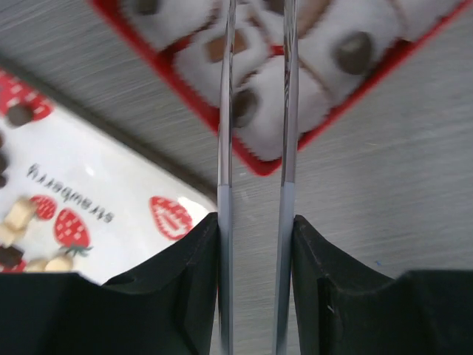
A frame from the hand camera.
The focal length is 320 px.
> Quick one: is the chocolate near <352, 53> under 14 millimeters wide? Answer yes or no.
no
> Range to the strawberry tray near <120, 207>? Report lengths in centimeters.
Roughly 36.4 centimeters from the viewpoint.
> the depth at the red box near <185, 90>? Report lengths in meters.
The camera is 0.272 meters from the red box near <185, 90>.
